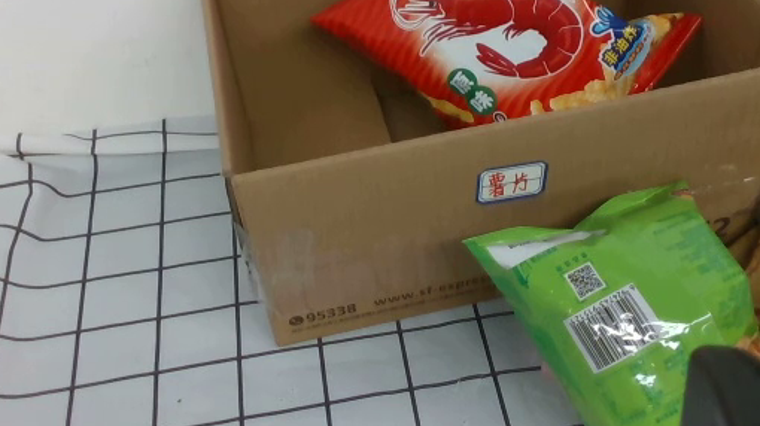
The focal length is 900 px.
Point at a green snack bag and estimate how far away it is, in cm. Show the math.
Position in the image: (629, 320)
Opposite edges: (566, 389), (744, 276)
Apparent span = sqrt((744 - 566)**2 + (389 - 276)**2) = 211 px
True span ~ 10.2 cm
Distance from the camera = focal length * true span / apparent span = 900 * 10.2 / 211 = 43.5 cm
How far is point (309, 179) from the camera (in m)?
0.440
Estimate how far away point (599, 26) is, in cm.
53.3
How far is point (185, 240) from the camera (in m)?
0.609
